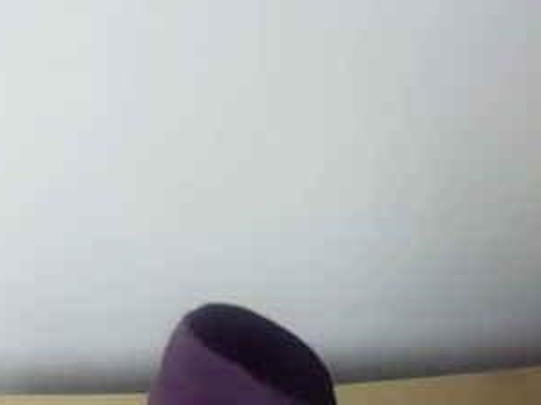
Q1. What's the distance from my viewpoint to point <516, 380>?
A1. ~60.5 cm

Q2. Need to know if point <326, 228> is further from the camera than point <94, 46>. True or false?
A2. true

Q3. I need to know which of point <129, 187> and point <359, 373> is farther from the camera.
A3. point <359, 373>

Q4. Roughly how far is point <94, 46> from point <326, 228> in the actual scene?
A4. ~29.7 cm

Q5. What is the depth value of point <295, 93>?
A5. ~58.2 cm

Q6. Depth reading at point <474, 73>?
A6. ~58.3 cm

